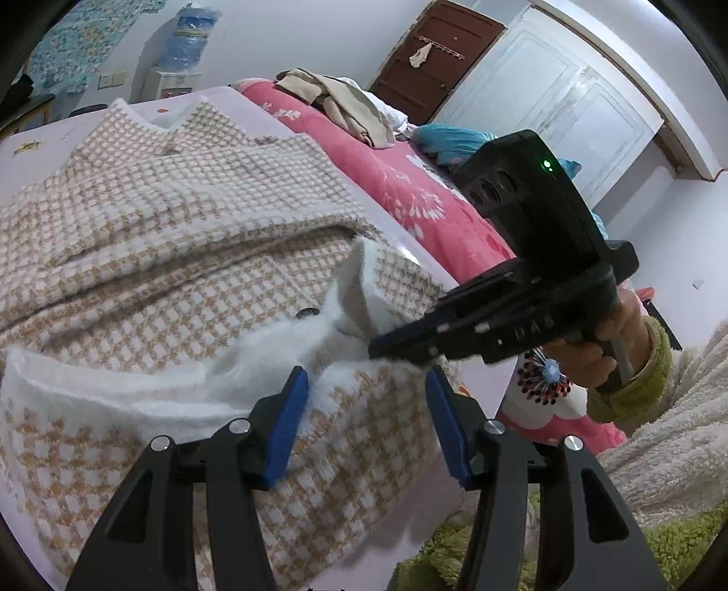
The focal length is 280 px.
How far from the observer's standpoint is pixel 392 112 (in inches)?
28.50

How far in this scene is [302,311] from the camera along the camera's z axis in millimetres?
201

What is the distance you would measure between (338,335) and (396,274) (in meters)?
0.08

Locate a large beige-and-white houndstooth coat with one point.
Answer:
[191, 236]

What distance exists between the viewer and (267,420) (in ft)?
0.26

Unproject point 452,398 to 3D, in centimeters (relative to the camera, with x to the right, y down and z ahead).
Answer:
(3.1, 3.2, 9.1)

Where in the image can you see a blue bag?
[455,141]

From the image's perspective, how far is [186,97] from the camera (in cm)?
34.4

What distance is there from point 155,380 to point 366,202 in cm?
33.2

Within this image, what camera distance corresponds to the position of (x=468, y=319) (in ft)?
0.43

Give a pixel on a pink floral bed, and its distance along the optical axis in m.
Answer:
[409,191], 0.432 m

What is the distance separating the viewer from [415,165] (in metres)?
0.66

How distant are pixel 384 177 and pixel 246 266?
12.46 inches

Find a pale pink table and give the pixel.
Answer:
(58, 131)

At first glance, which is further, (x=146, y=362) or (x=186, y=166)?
(x=186, y=166)

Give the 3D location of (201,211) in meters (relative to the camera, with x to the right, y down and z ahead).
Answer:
(-0.124, -0.072, 0.179)

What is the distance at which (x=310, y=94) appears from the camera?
48.5cm

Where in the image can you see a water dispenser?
(181, 54)

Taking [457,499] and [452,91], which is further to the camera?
[452,91]

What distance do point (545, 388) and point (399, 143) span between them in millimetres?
780

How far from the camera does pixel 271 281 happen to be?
20.4 cm

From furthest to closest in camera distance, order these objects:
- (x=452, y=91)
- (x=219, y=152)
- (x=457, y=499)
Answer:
1. (x=452, y=91)
2. (x=219, y=152)
3. (x=457, y=499)
